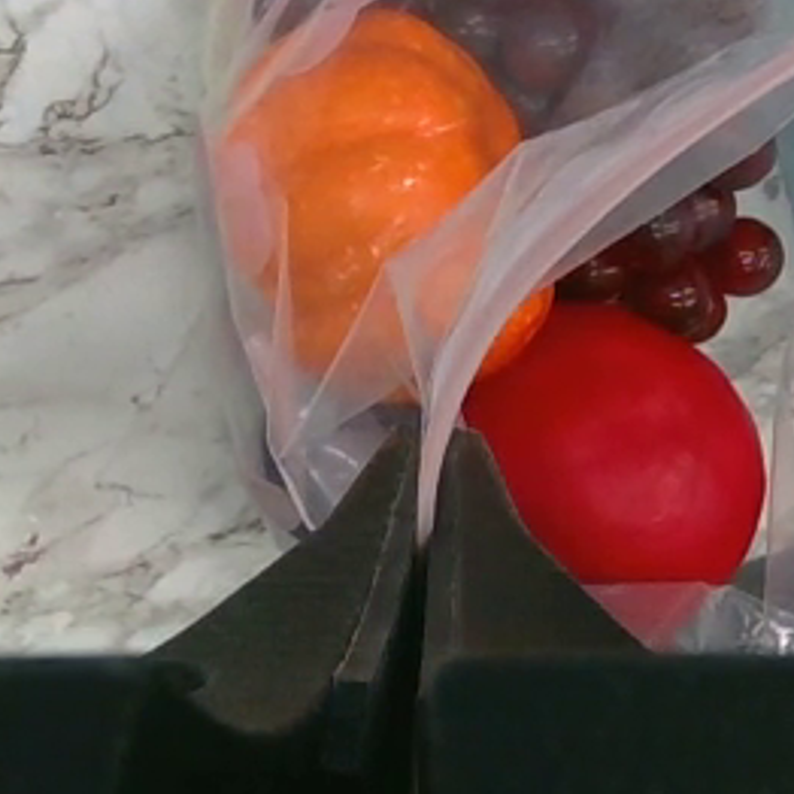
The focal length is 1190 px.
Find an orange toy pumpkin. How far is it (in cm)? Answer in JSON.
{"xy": [350, 153], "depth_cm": 22.6}
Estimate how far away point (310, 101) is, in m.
0.233
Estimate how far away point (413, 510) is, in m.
0.112
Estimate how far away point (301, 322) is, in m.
0.235
